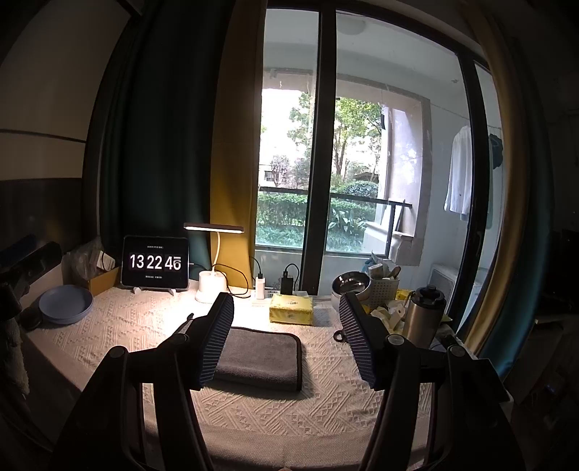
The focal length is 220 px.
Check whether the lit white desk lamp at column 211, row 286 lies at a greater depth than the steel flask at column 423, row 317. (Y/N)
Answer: Y
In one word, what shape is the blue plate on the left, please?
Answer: Round
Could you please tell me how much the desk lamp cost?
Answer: Sorry, the photo can't show that.
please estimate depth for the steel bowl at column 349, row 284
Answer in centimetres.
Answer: Looks like 66.1 cm.
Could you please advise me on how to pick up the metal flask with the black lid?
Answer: Please grip it firmly around its body and keep it upright, in case there is liquid inside.
